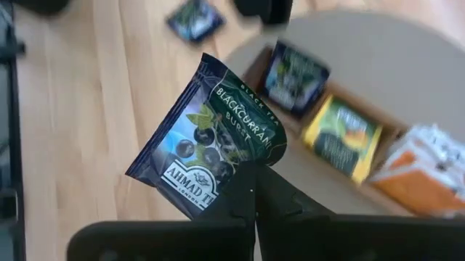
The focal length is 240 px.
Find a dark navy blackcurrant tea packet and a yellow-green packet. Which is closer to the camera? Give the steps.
Dark navy blackcurrant tea packet: at (207, 138), depth ≈ 11.5 cm
Yellow-green packet: at (341, 138), depth ≈ 22.8 cm
Depths: 11.5 < 22.8
Closer: dark navy blackcurrant tea packet
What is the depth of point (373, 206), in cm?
26.5
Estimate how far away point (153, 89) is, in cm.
33.8
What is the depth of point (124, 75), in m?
0.351
